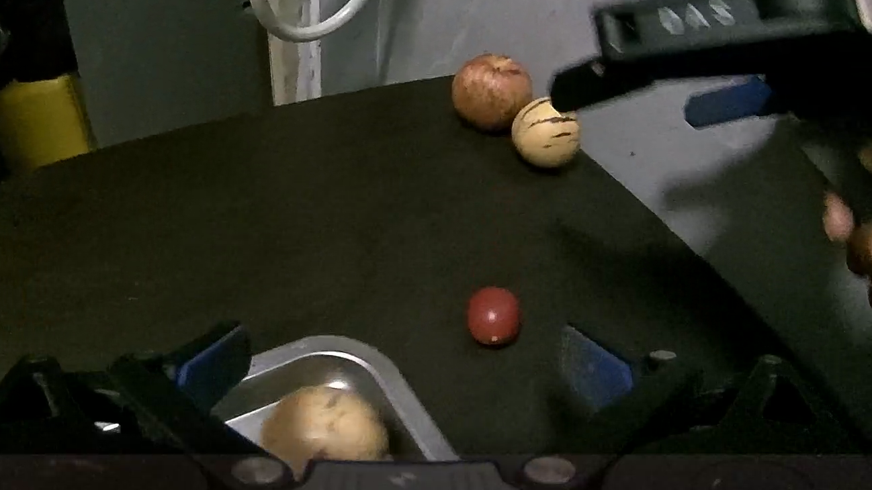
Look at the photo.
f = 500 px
Q: Is the small red fruit near x=494, y=320 narrower than a width of 1 cm? Answer yes or no.
A: No
Q: Which way must the metal tray near x=340, y=362 move to reach the small red fruit near x=494, y=320, left or right?
A: Right
